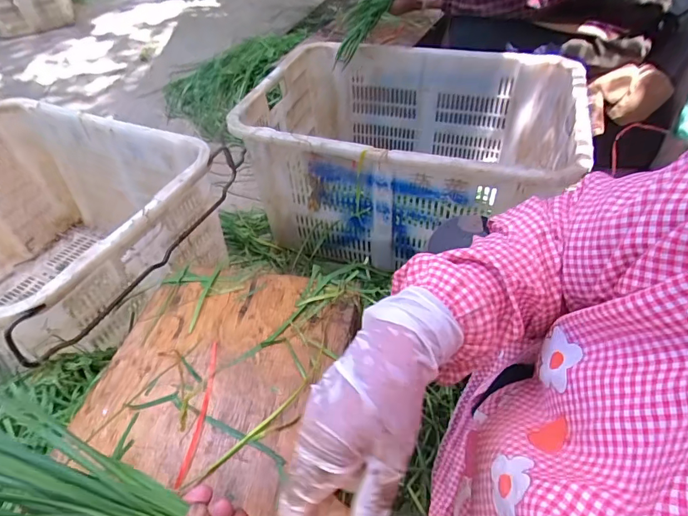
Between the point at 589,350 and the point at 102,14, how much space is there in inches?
101.49

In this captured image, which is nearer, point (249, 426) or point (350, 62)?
point (249, 426)

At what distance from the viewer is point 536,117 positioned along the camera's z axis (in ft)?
3.347

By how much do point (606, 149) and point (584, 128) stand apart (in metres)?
0.444

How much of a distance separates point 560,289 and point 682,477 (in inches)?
6.30

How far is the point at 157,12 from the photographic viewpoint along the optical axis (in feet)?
7.051

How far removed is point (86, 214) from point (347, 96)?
0.757 metres

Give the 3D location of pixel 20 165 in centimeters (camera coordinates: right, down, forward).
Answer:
(-78.1, -22.2, 106.0)

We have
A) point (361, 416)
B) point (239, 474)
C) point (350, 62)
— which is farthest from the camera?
point (350, 62)

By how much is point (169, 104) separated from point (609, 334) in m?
1.637

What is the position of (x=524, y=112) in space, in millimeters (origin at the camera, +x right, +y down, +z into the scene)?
(418, -338, 1020)

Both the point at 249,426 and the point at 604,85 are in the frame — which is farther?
the point at 604,85

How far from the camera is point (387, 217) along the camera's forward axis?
0.871 meters

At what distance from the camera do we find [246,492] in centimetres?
44.9

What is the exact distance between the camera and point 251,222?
115.2cm

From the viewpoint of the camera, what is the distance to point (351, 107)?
116.7 centimetres

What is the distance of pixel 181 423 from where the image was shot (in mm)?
494

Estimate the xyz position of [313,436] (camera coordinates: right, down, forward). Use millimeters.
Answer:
(-18, 108, 264)

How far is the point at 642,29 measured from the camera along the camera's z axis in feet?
3.325

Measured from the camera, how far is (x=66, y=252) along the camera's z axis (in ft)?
3.599

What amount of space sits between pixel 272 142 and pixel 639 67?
890 millimetres

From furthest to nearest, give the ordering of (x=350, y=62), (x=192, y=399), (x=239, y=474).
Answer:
(x=350, y=62) > (x=192, y=399) > (x=239, y=474)

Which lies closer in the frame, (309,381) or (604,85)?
(309,381)
